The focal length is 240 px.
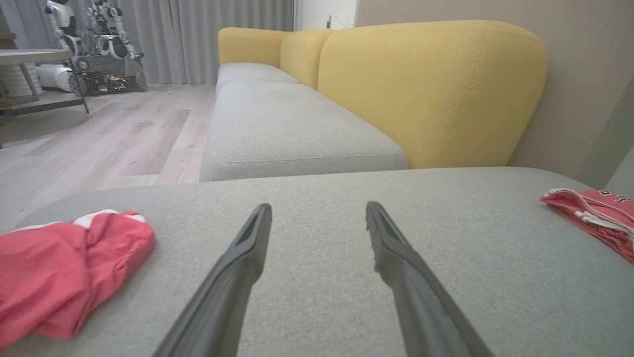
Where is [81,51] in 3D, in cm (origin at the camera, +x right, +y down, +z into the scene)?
(-258.3, -151.3, 247.8)

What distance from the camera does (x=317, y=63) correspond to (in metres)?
1.546

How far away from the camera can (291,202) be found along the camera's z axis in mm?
347

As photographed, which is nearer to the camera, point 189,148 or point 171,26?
point 189,148

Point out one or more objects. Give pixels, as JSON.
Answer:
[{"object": "folded garment", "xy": [594, 213]}]

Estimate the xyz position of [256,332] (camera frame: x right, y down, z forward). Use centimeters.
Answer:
(-4.9, 11.3, 18.8)

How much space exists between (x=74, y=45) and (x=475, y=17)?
3642 mm

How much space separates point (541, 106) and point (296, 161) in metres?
0.726

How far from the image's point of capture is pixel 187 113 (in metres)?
2.034

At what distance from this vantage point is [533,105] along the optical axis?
0.651 metres

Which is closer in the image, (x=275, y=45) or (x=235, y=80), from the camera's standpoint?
(x=235, y=80)

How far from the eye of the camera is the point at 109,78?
2.415 meters

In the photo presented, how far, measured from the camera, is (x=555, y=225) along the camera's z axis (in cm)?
34.2

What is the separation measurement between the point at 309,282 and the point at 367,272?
6.0 cm

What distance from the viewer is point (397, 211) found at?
1.110ft

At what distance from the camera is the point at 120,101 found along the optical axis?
87.48 inches

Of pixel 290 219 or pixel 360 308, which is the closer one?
pixel 360 308

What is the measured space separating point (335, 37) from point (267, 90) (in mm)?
509
